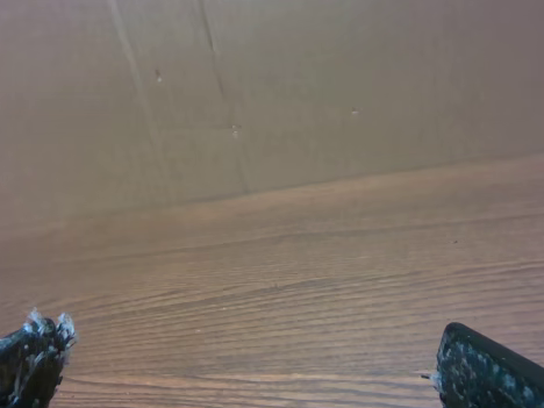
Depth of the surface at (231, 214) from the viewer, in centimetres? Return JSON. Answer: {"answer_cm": 59.9}
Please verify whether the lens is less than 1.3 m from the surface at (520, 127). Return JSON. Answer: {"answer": true}
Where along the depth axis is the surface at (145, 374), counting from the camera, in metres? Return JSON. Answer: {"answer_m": 0.335}
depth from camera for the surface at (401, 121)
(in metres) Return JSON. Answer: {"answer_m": 0.573}
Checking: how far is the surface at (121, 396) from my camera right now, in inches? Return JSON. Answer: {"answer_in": 12.6}
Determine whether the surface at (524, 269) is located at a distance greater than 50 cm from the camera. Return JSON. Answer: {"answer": false}
